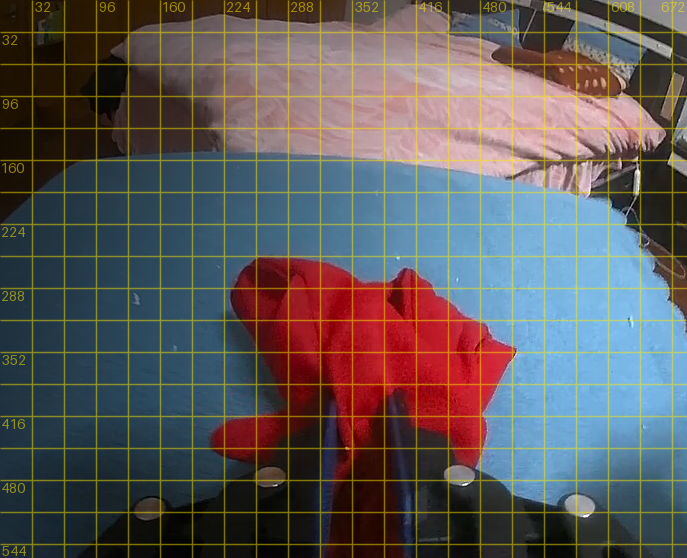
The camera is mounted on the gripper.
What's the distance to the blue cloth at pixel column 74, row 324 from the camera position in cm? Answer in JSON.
{"result_cm": 17.8}
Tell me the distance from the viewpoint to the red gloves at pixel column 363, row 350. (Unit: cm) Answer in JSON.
{"result_cm": 12.1}
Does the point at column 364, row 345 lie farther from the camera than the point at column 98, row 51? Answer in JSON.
{"result": false}
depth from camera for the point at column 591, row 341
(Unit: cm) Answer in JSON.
{"result_cm": 20.0}
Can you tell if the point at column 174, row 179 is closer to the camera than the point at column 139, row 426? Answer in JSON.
{"result": false}
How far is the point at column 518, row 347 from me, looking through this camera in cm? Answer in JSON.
{"result_cm": 19.3}
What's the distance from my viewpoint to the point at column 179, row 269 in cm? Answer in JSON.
{"result_cm": 21.9}
